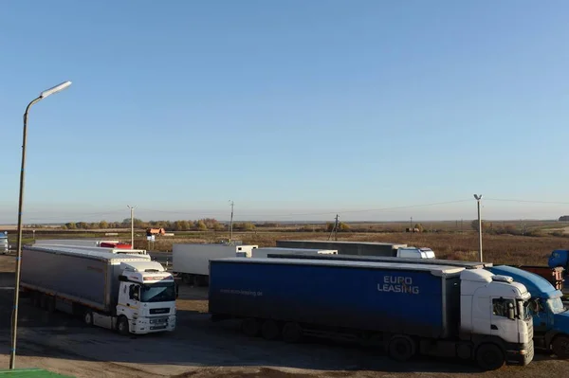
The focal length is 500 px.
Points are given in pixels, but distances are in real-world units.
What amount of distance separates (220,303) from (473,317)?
39.3 feet

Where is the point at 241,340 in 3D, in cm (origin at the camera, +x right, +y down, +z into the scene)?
(-196, 690, 2297)

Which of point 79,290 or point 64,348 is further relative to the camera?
point 79,290

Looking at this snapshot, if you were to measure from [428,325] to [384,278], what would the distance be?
2.45m

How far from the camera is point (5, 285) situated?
133 feet

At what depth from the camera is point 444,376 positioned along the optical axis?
1744cm

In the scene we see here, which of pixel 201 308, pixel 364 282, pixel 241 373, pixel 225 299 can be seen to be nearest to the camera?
pixel 241 373

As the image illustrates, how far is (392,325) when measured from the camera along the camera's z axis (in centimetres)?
1986

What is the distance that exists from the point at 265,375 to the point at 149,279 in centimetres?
866

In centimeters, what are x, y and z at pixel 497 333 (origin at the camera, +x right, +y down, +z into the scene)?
(764, 520, 1811)

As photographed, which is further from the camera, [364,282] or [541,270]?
[541,270]

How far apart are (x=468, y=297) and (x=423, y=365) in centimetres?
308

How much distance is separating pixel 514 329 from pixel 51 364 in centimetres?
1667

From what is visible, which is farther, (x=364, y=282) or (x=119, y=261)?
(x=119, y=261)

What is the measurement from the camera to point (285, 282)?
74.6 feet

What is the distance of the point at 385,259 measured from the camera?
2528cm

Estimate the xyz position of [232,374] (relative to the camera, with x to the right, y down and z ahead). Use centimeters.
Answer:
(-178, 639, 1734)

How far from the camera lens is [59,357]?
19.4 meters

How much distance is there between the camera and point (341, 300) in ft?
69.4

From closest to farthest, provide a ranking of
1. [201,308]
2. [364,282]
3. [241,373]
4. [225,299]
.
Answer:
[241,373] < [364,282] < [225,299] < [201,308]

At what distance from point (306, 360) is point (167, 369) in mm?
5281

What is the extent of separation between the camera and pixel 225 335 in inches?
945

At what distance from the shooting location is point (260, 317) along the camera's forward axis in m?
23.3
